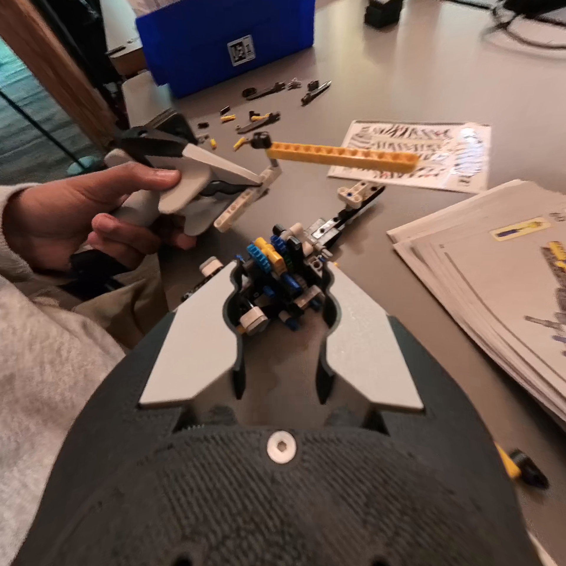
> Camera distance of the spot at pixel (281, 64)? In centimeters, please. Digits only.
41.4
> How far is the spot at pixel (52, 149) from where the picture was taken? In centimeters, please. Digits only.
214.1
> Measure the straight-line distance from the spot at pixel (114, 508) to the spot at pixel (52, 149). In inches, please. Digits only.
125.4
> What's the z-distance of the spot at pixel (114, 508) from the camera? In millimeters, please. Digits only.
42
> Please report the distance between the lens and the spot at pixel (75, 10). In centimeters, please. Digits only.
133.3
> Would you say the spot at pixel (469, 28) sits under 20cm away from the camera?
No
